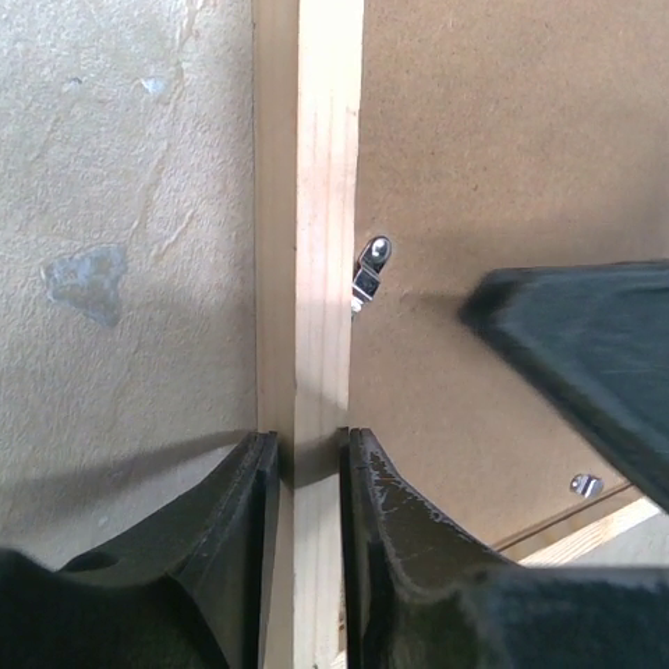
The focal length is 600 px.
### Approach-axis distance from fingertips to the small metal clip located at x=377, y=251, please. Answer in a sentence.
Along where the gripper points, the separation between its tips and the small metal clip located at x=377, y=251 is 37 millimeters.

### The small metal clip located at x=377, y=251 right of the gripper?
yep

